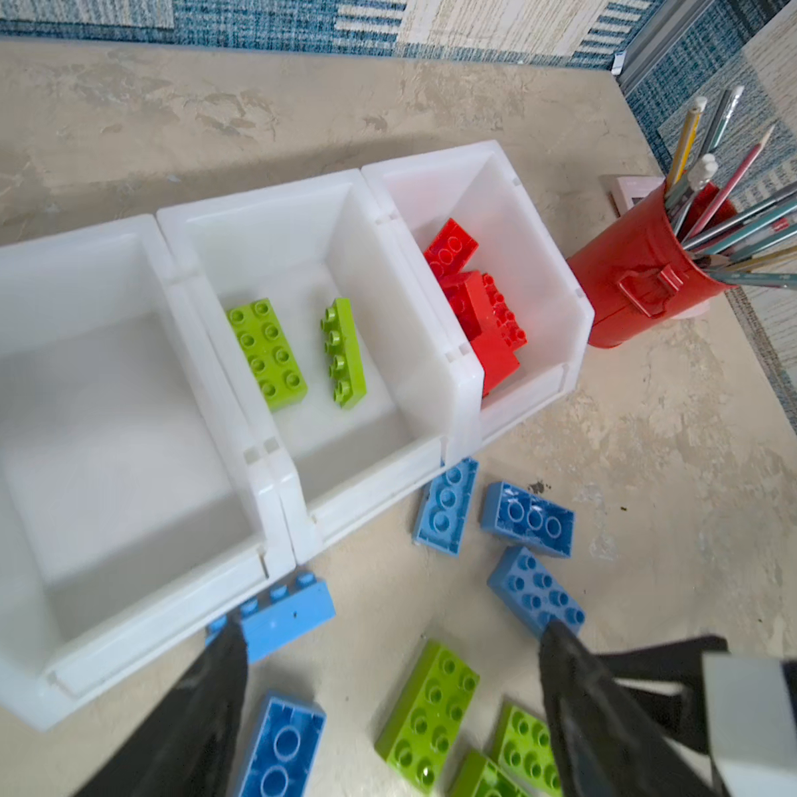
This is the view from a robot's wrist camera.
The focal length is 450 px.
### Report the distance the containers at (256, 200) lies ahead of the fingertips along the gripper's heading. Roughly is fine.
I'd say 20 centimeters.

### You're looking through the wrist camera. How would you move to aim straight at the containers at (256, 200)? Roughly is fine.
Shift it 7 centimeters to the left and 6 centimeters up.

